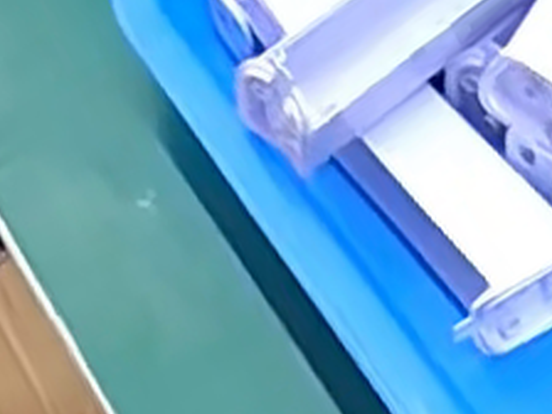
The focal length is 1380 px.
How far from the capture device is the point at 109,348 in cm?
42.8

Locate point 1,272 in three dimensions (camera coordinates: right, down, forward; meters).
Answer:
(-0.157, 0.038, 0.812)

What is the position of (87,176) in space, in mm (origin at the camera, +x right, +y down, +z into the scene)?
(-57, -9, 428)

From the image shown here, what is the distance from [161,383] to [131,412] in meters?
0.016

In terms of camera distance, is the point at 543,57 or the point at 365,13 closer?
the point at 543,57

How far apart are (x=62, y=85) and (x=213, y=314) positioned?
3.94 inches

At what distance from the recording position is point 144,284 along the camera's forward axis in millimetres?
417

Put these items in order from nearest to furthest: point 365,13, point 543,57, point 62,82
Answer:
point 543,57, point 365,13, point 62,82

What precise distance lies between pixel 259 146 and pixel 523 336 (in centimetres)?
8.9

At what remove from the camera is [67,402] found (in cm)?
86.9

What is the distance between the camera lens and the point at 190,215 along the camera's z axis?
41.2 cm

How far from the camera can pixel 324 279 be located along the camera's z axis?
0.372 metres

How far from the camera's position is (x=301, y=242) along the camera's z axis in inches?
14.76

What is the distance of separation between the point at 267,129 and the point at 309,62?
0.104ft

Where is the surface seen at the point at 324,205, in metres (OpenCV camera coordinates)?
(0.013, 0.000, 0.379)

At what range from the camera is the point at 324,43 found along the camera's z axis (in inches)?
15.66

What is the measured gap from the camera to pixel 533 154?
366mm

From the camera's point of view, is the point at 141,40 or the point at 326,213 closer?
the point at 326,213

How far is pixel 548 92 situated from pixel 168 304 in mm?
134

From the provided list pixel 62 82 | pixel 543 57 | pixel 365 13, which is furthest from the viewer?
pixel 62 82

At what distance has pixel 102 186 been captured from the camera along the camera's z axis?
0.424m

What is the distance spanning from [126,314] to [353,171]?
0.288 ft
